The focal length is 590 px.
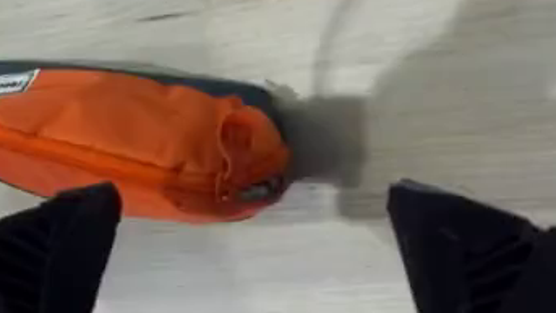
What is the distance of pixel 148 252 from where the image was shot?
15.46 inches

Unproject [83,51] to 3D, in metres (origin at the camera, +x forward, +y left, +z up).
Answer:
(0.374, 0.125, 0.068)

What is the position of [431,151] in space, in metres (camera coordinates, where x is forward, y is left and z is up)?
(0.338, -0.086, 0.003)

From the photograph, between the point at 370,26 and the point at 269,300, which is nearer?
the point at 370,26

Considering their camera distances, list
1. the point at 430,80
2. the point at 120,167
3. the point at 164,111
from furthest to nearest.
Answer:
the point at 430,80, the point at 164,111, the point at 120,167

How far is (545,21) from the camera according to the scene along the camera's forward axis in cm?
31.2

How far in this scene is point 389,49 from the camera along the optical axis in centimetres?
33.2

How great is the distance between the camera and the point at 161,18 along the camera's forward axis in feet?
1.174

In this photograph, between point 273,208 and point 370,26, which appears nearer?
point 370,26

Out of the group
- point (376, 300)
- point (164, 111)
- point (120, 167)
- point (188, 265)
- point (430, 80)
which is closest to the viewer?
point (120, 167)

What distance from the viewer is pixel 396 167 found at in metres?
0.344

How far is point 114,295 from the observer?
405 millimetres

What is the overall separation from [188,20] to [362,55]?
0.106 m

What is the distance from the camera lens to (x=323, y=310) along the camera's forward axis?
14.67 inches

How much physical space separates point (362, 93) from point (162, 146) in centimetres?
12.2

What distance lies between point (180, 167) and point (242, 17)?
11.3 cm

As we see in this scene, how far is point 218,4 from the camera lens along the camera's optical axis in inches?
13.72

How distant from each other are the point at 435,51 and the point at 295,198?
0.383 feet

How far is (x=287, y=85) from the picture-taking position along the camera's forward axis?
349mm

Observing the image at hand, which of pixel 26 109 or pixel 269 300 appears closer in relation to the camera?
pixel 26 109

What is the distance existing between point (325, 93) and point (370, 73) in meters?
0.028

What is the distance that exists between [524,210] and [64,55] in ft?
0.961

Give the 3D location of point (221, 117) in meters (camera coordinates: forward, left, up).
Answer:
(0.305, 0.030, 0.020)
